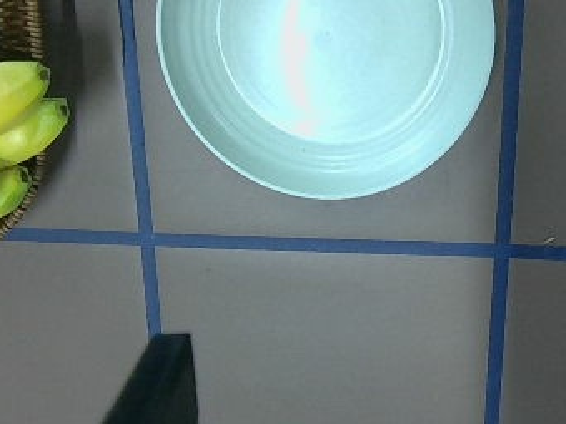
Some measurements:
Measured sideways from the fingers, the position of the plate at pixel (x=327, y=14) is 4.6 cm left.
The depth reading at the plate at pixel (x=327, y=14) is 46.7 cm.
